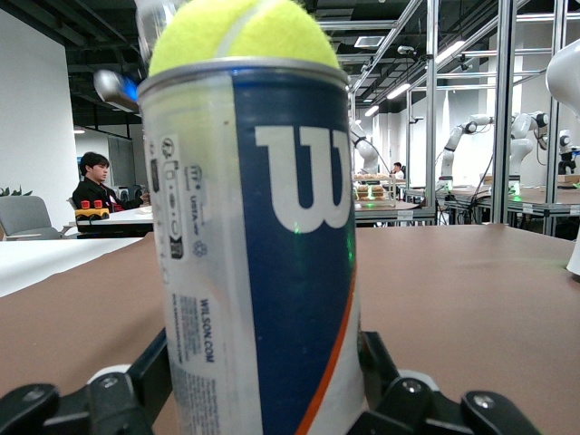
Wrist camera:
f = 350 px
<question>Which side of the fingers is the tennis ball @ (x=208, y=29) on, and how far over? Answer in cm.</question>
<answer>1.4 cm to the left, roughly.</answer>
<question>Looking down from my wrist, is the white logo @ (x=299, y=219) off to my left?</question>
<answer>No.</answer>
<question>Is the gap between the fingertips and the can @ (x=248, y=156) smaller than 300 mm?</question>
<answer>Yes.</answer>
